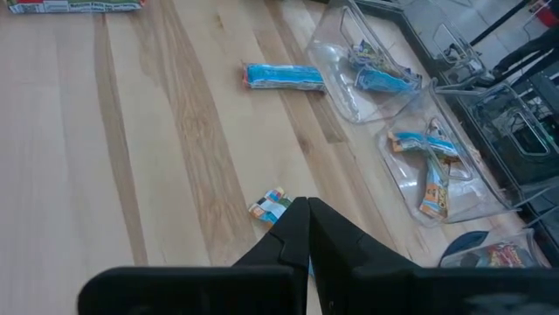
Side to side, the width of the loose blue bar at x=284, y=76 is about 32 mm.
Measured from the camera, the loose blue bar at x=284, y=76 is 354 mm away.
